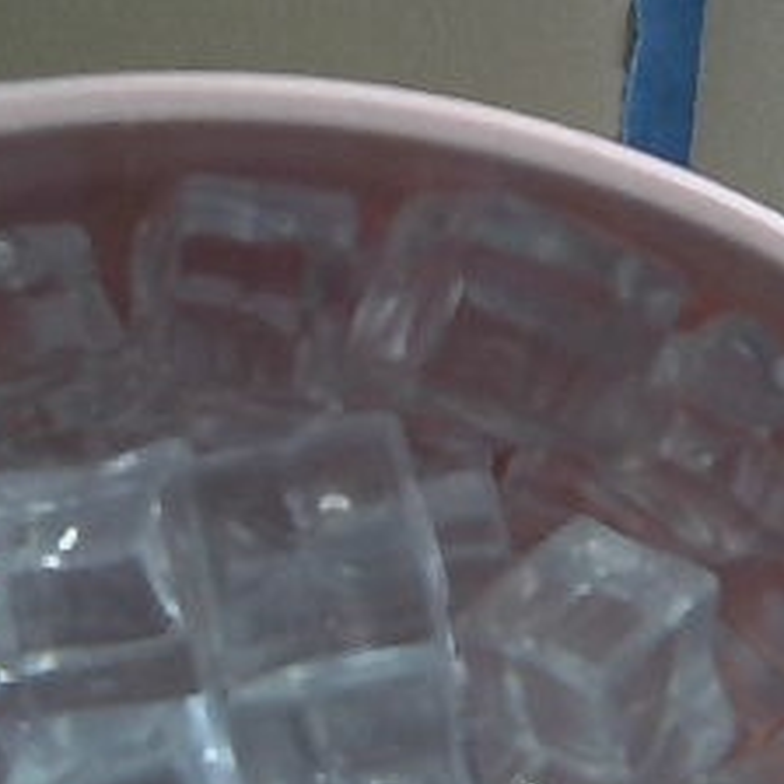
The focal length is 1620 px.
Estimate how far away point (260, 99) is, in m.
0.120
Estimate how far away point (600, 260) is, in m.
0.153
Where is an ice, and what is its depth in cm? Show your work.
Pixel: (596, 701)
Opposite edges: (469, 697), (712, 666)
Size in pixels = √((712 - 469)² + (697 - 666)²) = 245 px
Actual size ≈ 2.7 cm
Distance = focal length · actual size / size in pixels = 1620 · 2.7 / 245 = 17.9 cm
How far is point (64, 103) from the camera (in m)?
0.118
